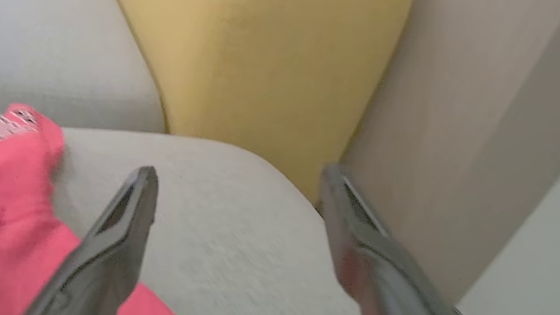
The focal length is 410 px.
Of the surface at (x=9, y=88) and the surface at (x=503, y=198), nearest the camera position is the surface at (x=9, y=88).
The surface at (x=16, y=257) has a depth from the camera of 211 millimeters.
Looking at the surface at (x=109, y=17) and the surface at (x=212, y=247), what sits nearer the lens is the surface at (x=212, y=247).
